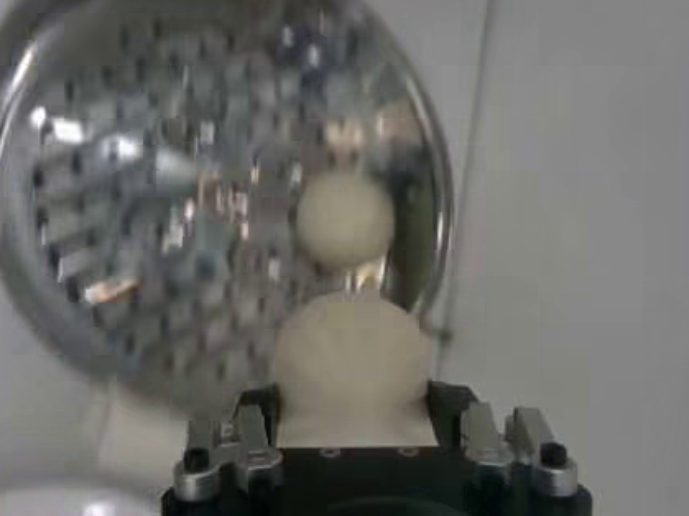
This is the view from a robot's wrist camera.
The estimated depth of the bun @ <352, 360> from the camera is 21.5 cm.
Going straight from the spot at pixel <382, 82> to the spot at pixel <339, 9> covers 6.1 cm.
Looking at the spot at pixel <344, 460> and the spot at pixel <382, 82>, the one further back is the spot at pixel <382, 82>.
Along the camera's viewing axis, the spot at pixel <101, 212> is 34.3 cm out.
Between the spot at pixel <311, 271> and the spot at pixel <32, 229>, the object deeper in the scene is the spot at pixel <311, 271>.
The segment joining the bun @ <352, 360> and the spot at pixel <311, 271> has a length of 19.7 cm.
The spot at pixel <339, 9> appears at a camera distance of 38.5 cm.
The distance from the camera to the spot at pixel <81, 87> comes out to 35.0 cm.
